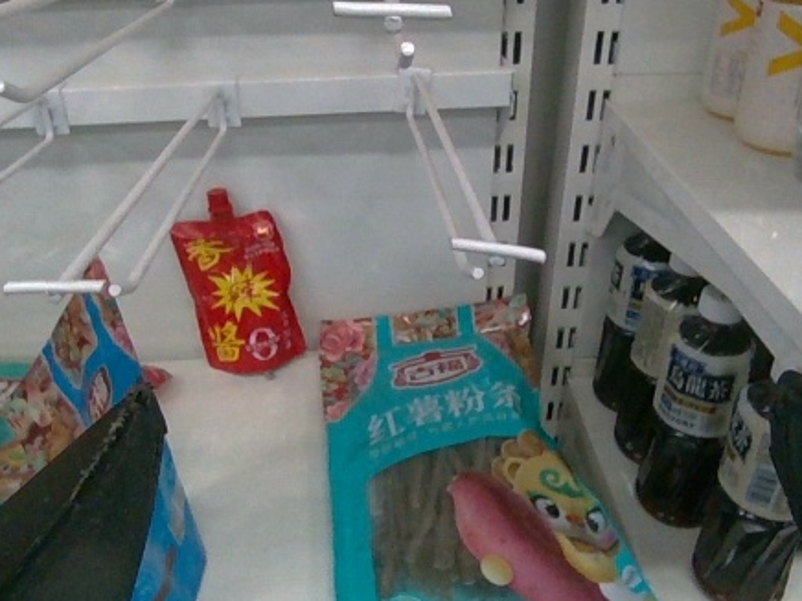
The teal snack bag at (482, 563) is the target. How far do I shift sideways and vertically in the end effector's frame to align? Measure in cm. right 5.0, then down 32.9
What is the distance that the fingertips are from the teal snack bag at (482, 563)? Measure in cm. 40.1
